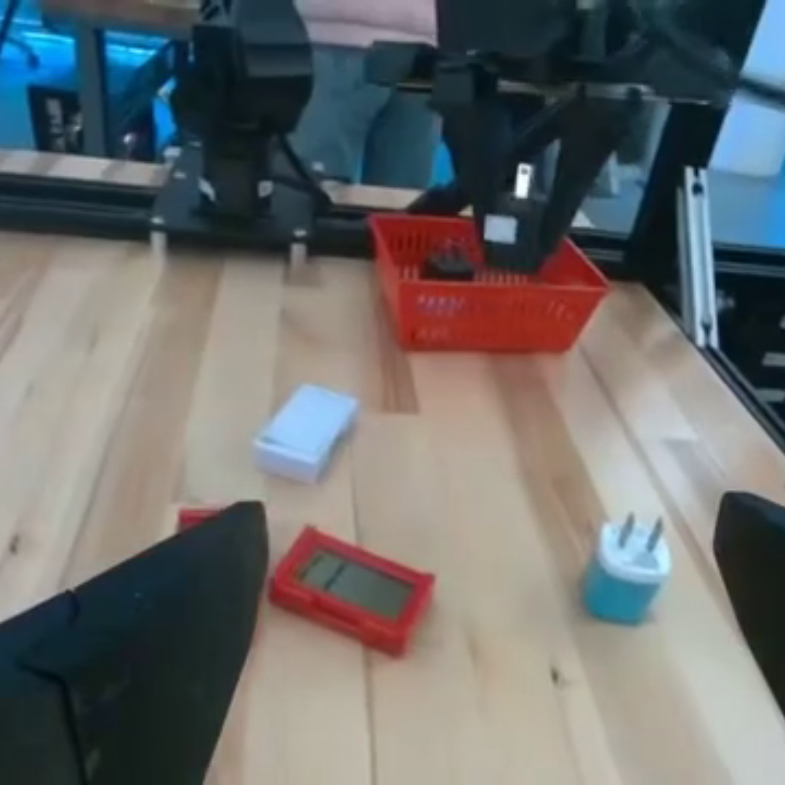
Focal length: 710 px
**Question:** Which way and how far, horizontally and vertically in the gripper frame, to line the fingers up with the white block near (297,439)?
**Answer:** Left 8 centimeters; down 9 centimeters

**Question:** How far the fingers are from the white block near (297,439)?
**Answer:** Approximately 26 centimeters

